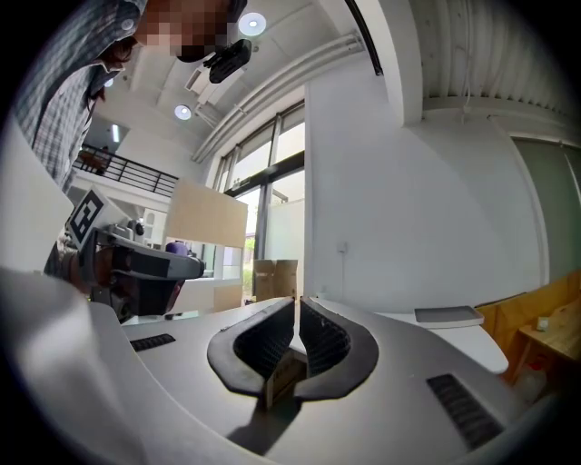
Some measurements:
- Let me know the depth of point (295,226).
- Roughly 1.83 m from the viewpoint.
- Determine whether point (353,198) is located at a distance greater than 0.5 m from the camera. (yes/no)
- Yes
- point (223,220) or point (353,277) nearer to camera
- Pretty sure it's point (353,277).
